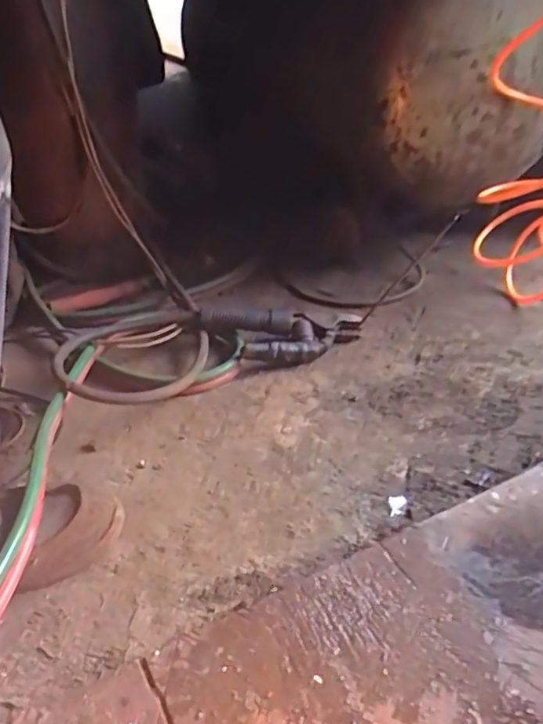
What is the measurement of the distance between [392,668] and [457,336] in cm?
49.9

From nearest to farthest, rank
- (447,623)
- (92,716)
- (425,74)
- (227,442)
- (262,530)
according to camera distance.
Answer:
(92,716) → (447,623) → (262,530) → (227,442) → (425,74)

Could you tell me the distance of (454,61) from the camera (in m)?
0.716

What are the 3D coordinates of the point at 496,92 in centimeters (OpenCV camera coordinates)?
(26.0, -30.9, 73.7)

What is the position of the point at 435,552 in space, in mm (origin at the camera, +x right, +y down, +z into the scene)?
(135, 164, 475)

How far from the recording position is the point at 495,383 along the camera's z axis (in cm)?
70.9

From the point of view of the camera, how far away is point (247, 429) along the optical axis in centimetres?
68.0

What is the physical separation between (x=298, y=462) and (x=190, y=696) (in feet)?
0.935

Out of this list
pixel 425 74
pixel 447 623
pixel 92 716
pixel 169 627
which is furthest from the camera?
pixel 425 74

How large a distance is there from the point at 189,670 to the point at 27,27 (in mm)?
829

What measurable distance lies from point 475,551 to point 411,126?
532 millimetres

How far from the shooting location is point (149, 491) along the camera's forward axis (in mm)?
603

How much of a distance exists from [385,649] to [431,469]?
0.230 meters

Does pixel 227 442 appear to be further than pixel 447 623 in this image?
Yes

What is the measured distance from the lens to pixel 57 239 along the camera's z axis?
975mm

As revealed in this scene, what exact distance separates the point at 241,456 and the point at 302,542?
0.144 meters

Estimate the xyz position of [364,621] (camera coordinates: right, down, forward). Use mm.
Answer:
(71, 205, 430)

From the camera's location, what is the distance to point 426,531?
49.0 centimetres

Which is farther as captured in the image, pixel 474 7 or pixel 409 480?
pixel 474 7

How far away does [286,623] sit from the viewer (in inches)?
16.97

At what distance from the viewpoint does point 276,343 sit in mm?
756

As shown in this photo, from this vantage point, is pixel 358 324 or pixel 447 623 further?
pixel 358 324

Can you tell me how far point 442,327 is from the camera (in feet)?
2.682
